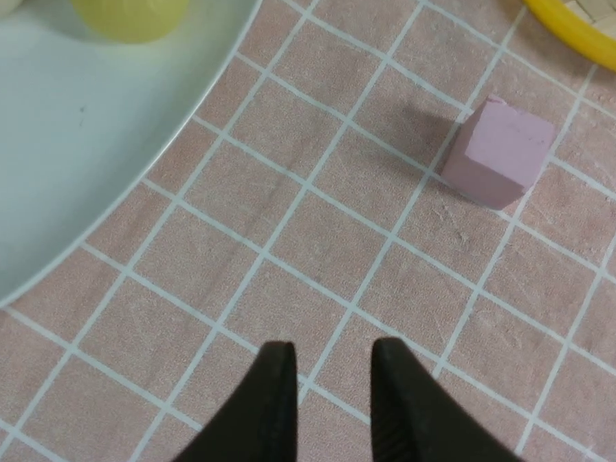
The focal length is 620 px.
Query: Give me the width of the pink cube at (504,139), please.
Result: 4.0 centimeters
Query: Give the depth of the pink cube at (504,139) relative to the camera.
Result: It's about 28.7 centimeters away.
